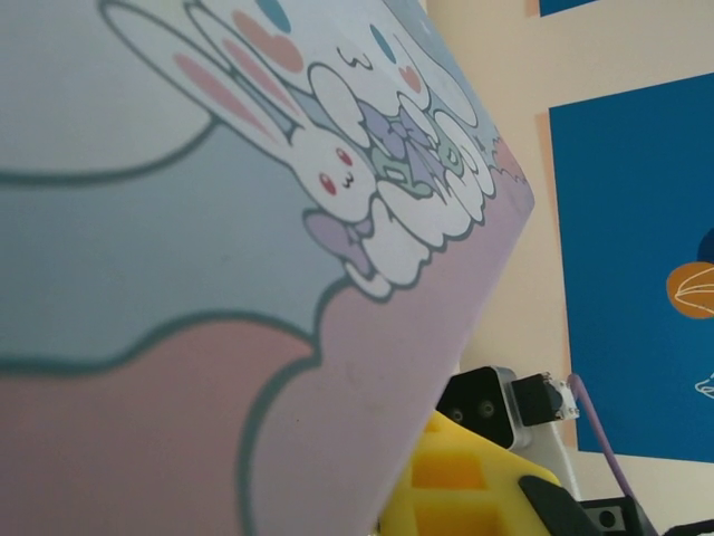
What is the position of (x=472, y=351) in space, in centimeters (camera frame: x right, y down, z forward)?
(15.0, 11.3, 57.7)

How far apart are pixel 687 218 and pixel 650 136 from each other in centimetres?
9.9

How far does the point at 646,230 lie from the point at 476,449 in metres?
0.527

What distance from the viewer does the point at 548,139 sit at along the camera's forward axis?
0.532 metres

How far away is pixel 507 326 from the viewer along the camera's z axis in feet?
1.832

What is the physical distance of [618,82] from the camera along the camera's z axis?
1.641 feet

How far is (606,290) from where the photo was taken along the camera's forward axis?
0.512 metres

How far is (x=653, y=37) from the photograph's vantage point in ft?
1.593

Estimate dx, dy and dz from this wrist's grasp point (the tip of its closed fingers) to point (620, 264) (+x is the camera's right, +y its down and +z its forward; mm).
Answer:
(303, -36, 411)

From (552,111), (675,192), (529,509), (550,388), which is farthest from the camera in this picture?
(552,111)

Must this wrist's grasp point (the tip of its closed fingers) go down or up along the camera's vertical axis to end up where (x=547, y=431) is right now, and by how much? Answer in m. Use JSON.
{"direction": "down", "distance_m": 0.047}

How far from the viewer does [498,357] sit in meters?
0.565

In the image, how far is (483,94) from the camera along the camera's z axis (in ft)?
1.839

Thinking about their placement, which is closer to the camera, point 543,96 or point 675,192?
point 675,192

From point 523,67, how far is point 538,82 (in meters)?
0.026

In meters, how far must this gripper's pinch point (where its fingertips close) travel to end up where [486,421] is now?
0.150

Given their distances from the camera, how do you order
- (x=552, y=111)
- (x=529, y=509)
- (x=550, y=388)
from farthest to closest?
(x=552, y=111) > (x=550, y=388) > (x=529, y=509)

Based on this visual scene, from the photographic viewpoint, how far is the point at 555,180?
0.531 m

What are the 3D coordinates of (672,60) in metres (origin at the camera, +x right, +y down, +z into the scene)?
(0.346, -0.226, 0.479)

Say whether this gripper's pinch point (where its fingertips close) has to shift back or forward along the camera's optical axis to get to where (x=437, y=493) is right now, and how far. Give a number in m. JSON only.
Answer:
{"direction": "back", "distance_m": 0.034}

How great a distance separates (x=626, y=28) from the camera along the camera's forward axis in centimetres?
49.5

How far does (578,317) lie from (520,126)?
245 mm

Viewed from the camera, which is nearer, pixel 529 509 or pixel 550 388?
pixel 529 509

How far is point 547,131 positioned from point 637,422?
0.359 metres

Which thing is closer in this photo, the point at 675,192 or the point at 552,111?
the point at 675,192

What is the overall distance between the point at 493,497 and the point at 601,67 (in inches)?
22.96

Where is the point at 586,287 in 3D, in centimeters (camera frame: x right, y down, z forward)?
(27.2, 2.6, 52.0)
